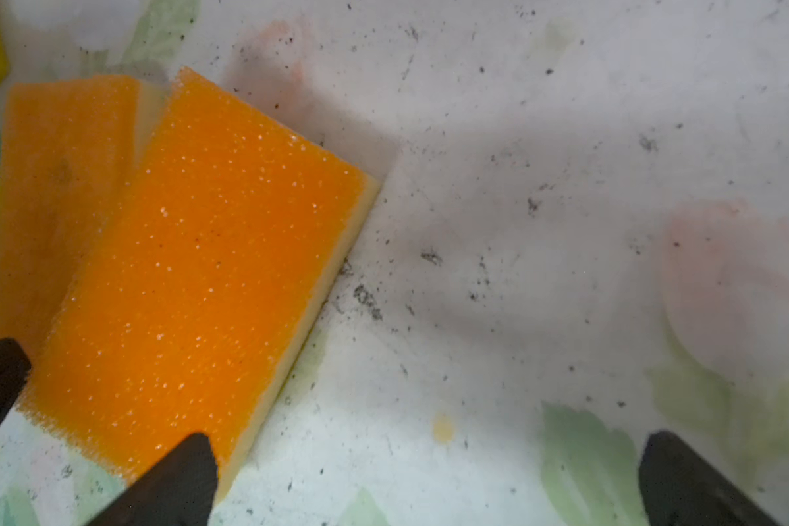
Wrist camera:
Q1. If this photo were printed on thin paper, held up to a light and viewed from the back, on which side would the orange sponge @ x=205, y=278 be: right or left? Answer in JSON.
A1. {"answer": "right"}

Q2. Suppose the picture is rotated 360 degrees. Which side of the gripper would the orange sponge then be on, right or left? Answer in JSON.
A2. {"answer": "left"}

